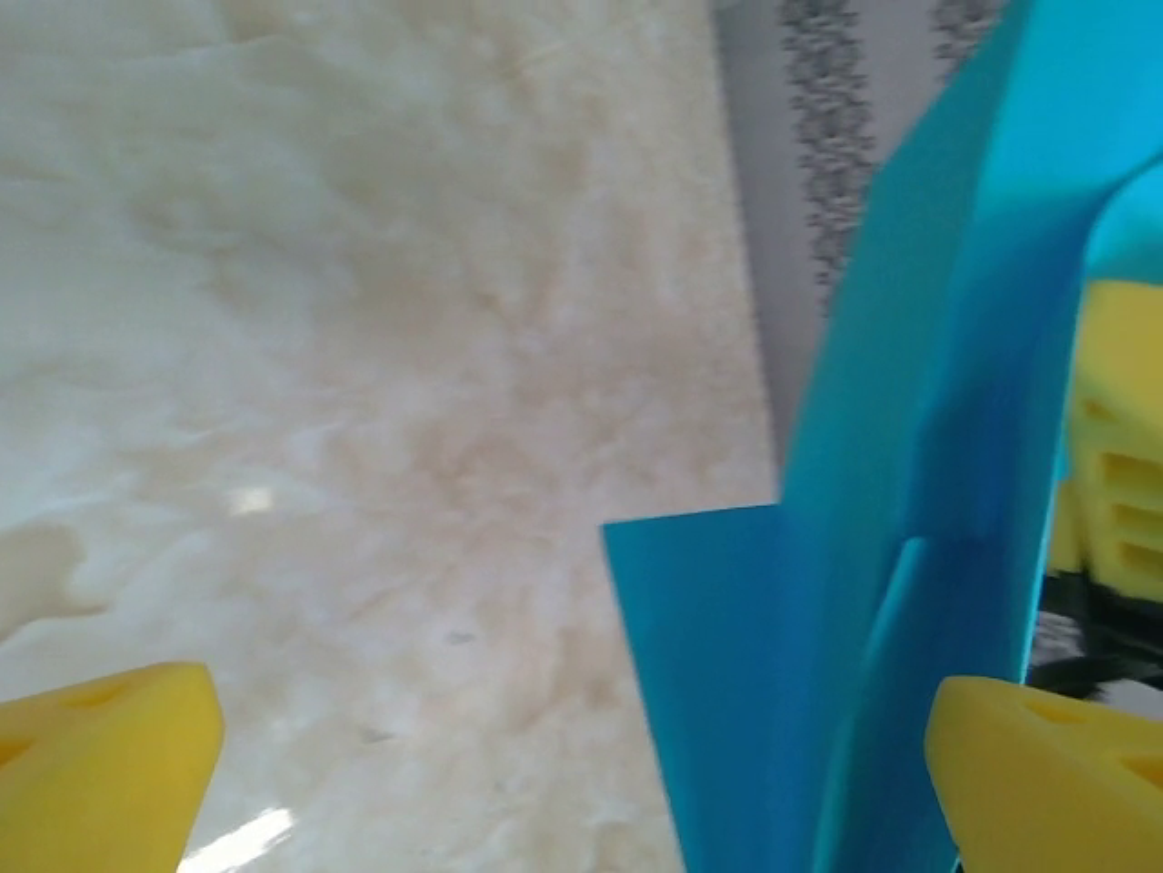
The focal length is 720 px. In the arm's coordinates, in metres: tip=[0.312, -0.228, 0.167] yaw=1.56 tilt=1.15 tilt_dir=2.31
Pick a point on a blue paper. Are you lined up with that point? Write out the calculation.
Blue paper: at (951, 437)
Spot straight below the gripper: (36, 651)
Gap right in the picture ~ 0.045 m
Gap up in the picture ~ 0.039 m
Picture right, in the arm's axes = (cos(yaw), sin(yaw)) = (cos(1.56), sin(1.56)) = (0.011, 1.000)
Picture up, in the arm's axes = (-sin(yaw), cos(yaw)) = (-1.000, 0.011)
Move = gap right * picture right + gap up * picture up = 0.045 * (0.011, 1.000) + 0.039 * (-1.000, 0.011) = (-0.039, 0.045) m
Target = tip + move = (0.312, -0.228) + (-0.039, 0.045) = (0.273, -0.183) m
Length of the move = sqrt((-0.039)**2 + 0.045**2) = 0.060 m
Lined up (within 0.02 m)? 0.060 >= 0.02, so no
